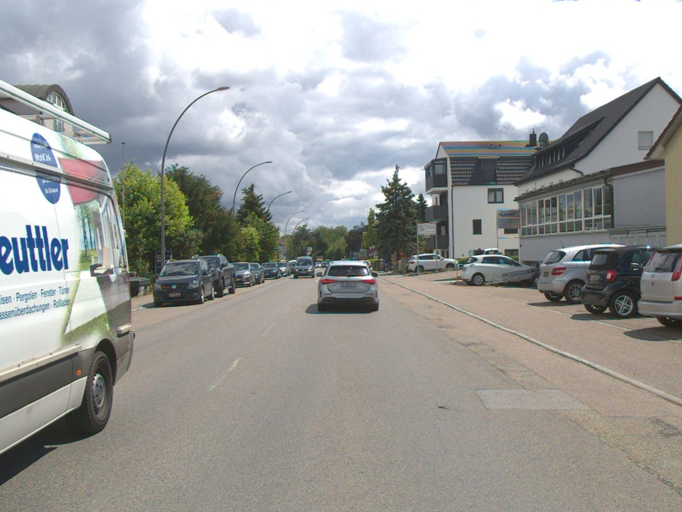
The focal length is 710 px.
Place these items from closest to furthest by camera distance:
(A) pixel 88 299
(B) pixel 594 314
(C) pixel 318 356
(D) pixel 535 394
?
(A) pixel 88 299, (D) pixel 535 394, (C) pixel 318 356, (B) pixel 594 314

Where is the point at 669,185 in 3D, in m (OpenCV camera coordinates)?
(10.70, -2.17, 22.73)

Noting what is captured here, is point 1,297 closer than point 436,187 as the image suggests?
Yes

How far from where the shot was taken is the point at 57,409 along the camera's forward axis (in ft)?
17.7

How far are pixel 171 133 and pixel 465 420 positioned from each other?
32.2 meters

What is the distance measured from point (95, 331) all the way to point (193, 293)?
19.8 metres

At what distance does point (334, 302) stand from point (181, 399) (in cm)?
1212

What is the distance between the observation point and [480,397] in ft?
25.4

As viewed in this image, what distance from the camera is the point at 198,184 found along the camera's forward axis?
47.9 m

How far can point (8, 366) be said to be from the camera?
4604 mm

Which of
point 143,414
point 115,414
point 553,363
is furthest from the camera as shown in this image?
point 553,363

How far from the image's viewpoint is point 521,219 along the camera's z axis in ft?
137

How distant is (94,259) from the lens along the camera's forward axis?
20.9ft

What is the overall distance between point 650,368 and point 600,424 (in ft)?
11.1

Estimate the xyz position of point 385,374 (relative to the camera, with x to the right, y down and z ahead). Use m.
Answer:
(0.60, 1.51, 9.47)

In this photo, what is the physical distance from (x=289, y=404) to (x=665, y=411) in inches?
151

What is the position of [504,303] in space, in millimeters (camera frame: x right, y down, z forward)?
(5011, 1394, 21601)

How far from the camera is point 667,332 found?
1235cm

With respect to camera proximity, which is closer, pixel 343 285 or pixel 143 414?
pixel 143 414

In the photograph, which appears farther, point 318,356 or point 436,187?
point 436,187

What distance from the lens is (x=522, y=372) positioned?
9.44 m

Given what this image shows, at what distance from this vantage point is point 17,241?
4.90 metres

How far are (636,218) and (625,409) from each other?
22.9 metres
